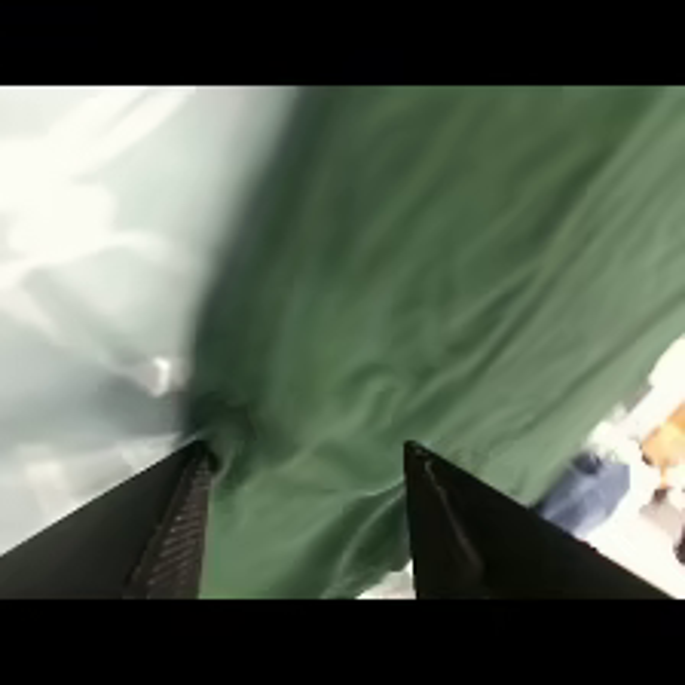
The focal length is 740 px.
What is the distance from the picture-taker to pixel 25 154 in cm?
9.9

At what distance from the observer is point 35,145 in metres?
0.099

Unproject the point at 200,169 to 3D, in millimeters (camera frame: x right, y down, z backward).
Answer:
(-20, -30, -121)

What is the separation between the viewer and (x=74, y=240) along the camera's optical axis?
0.372 feet

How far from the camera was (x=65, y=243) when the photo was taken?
11.3cm

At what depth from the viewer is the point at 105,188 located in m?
0.111

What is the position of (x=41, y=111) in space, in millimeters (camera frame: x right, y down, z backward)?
(-37, -32, -97)

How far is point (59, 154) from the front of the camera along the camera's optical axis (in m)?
0.102

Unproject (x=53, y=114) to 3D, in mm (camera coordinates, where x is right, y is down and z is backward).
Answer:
(-35, -32, -98)

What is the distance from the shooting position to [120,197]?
11.4 centimetres

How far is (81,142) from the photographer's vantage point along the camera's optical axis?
0.338ft

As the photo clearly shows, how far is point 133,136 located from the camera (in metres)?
0.108
